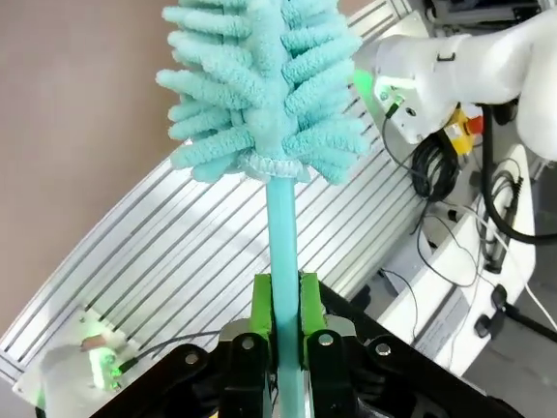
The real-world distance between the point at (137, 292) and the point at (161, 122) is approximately 11.8 inches.
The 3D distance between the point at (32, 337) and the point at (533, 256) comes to 55.8 inches.
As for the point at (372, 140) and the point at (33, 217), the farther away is the point at (372, 140).
